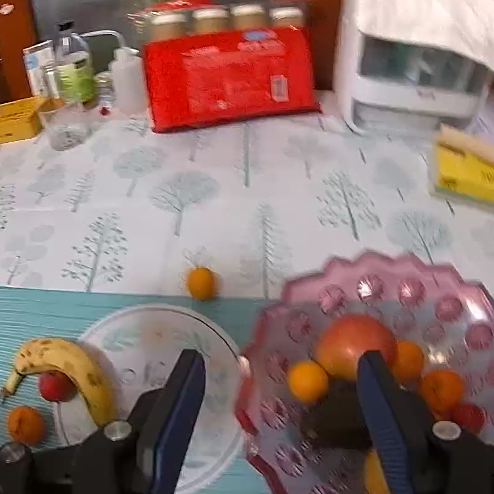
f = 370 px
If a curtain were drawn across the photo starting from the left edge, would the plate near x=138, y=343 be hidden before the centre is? Yes.
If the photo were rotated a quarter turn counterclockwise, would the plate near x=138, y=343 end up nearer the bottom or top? Bottom.
